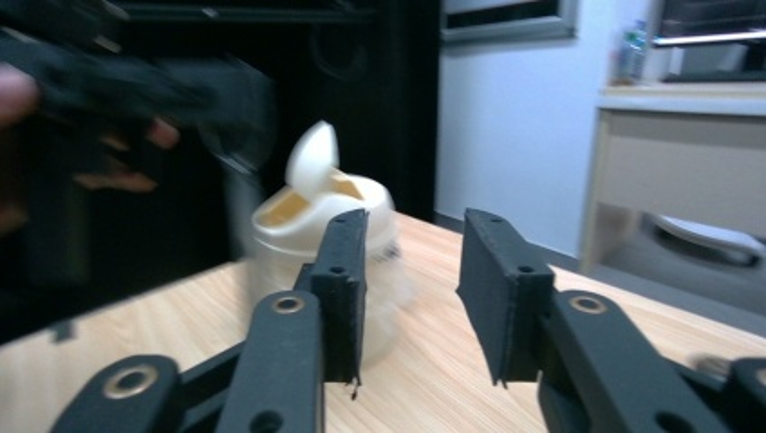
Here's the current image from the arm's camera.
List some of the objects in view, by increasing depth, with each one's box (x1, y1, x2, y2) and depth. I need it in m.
white plastic canister: [249, 123, 412, 364], 0.327 m
white desk: [580, 85, 766, 272], 1.225 m
clear bottle: [614, 20, 647, 85], 1.342 m

